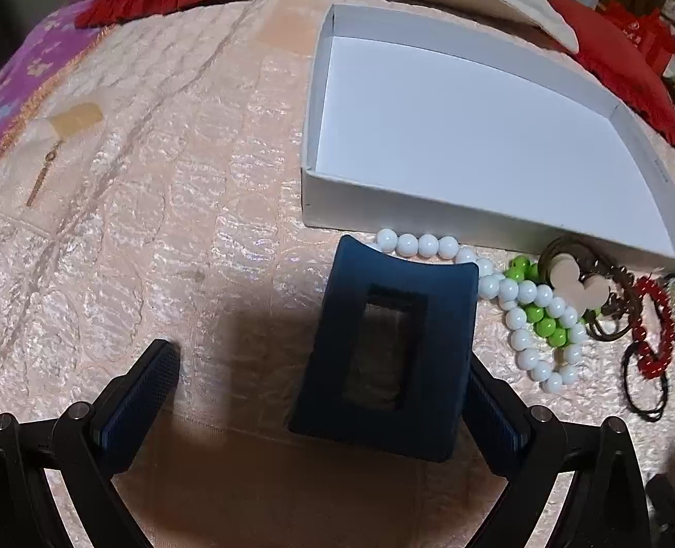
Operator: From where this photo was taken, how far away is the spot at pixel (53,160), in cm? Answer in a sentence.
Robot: The estimated depth of the spot at pixel (53,160) from the camera is 14.5 cm.
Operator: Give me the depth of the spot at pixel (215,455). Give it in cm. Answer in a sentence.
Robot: From where the picture was taken, the spot at pixel (215,455) is about 9.4 cm away.
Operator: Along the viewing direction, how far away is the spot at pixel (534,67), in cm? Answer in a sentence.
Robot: The z-distance from the camera to the spot at pixel (534,67) is 21.7 cm.
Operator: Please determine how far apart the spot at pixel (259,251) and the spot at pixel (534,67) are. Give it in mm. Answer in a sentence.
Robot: A straight line from the spot at pixel (259,251) to the spot at pixel (534,67) would be 312 mm long.
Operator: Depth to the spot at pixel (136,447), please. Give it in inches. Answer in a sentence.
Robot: The spot at pixel (136,447) has a depth from the camera of 2.7 in.
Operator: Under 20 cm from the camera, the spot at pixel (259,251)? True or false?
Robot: True.
